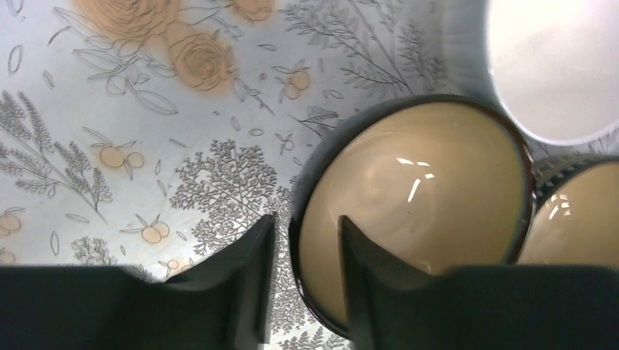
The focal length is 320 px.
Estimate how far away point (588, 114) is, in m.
0.158
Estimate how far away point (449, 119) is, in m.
0.139
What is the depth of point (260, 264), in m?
0.102
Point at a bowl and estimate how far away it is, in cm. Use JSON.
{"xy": [417, 169], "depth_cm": 18.2}
